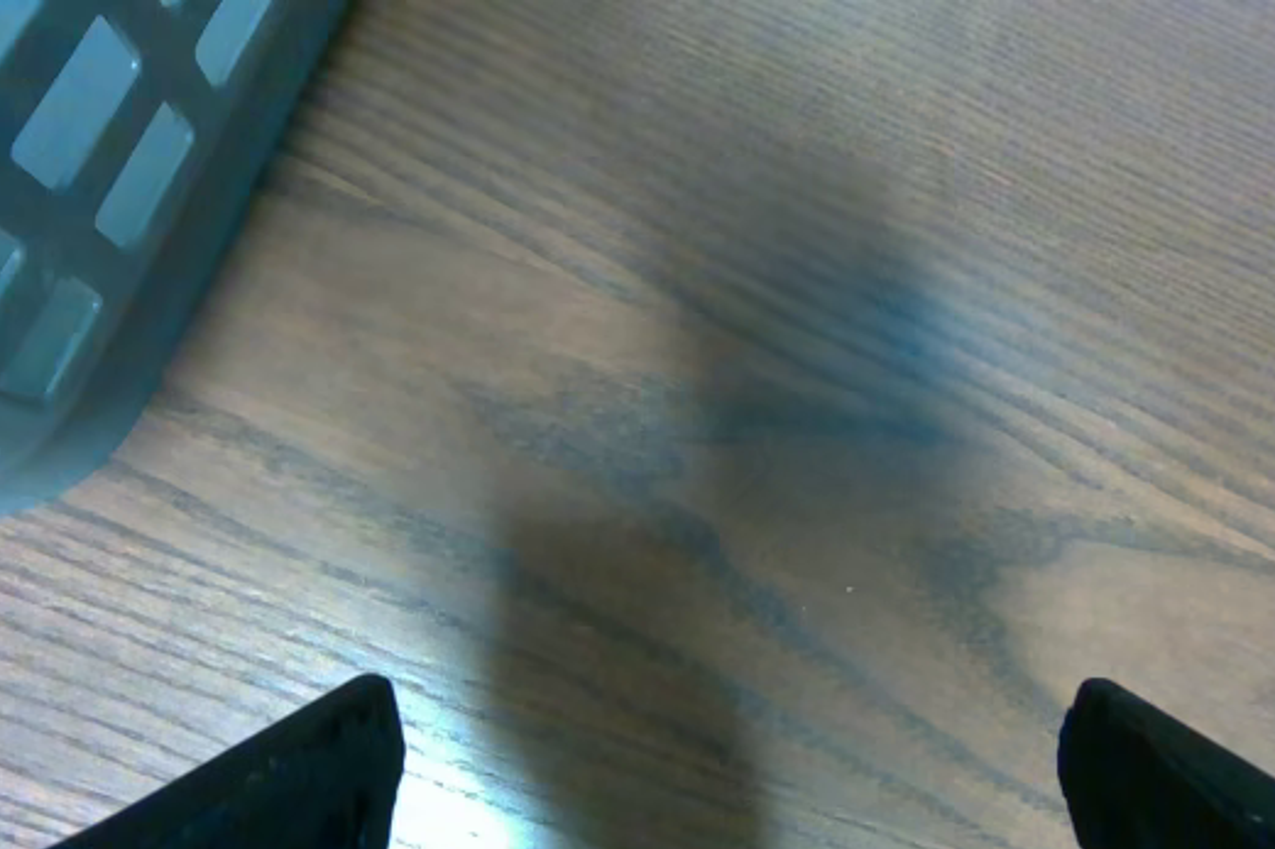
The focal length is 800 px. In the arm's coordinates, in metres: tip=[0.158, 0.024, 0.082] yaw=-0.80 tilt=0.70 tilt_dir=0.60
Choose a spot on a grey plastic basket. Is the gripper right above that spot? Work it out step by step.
Grey plastic basket: pixel (113, 99)
Where the gripper would land: (660, 677)
Gap right in the image ~ -0.100 m
Gap up in the image ~ 0.095 m
Image right, in the arm's axes = (cos(yaw), sin(yaw)) = (cos(-0.80), sin(-0.80)) = (0.697, -0.717)
Image up, in the arm's axes = (-sin(yaw), cos(yaw)) = (0.717, 0.697)
Move = gap right * image right + gap up * image up = -0.100 * (0.697, -0.717) + 0.095 * (0.717, 0.697) = (-0.002, 0.138) m
Goal = tip + move = (0.158, 0.024) + (-0.002, 0.138) = (0.156, 0.162) m
Distance to move = sqrt((-0.002)**2 + 0.138**2) = 0.138 m
Lined up (within 0.02 m)? 0.138 >= 0.02, so no
